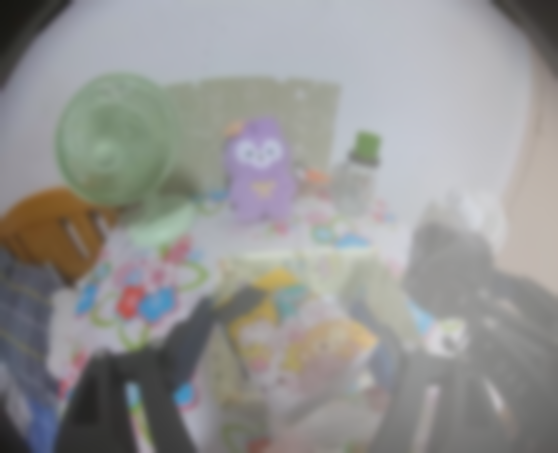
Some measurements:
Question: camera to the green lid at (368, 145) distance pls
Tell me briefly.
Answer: 36.9 cm.

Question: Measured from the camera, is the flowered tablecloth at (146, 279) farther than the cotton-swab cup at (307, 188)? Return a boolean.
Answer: False

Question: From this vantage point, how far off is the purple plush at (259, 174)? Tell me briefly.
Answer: It's 38.9 cm away.

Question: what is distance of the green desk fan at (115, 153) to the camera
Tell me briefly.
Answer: 20.2 cm, roughly.

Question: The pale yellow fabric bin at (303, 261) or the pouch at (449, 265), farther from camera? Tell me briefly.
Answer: My answer is the pale yellow fabric bin.

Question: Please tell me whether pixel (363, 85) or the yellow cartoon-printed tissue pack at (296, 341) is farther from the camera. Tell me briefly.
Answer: The farther one is pixel (363, 85).

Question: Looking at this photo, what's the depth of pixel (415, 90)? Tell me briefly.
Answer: 38.5 cm from the camera.

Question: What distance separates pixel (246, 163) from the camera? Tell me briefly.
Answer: Around 38.6 cm.

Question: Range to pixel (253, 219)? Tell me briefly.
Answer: 42.3 cm or so.

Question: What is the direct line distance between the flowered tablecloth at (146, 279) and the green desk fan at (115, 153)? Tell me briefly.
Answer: About 21.1 cm, straight-line.

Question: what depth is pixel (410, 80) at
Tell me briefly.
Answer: Maybe 36.7 cm.

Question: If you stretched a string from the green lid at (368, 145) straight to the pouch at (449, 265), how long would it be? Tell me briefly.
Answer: ~34.3 cm

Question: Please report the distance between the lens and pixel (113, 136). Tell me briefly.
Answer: Depth: 18.8 cm.

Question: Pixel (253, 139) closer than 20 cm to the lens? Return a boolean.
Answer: False

